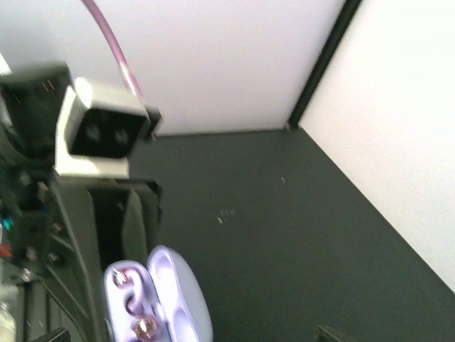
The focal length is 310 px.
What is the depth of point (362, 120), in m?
0.766
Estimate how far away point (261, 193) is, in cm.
70.7
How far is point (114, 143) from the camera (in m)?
0.196
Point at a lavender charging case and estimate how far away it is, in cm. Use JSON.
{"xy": [173, 302], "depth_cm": 15.6}
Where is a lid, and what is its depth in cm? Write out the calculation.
Pixel: (175, 283)
Endpoints: (159, 302), (199, 289)
Apparent size = √((199 - 159)² + (302 - 289)²) = 42 px
Physical size ≈ 2.2 cm
Depth = focal length × physical size / apparent size = 310 × 2.2 / 42 = 16.2 cm
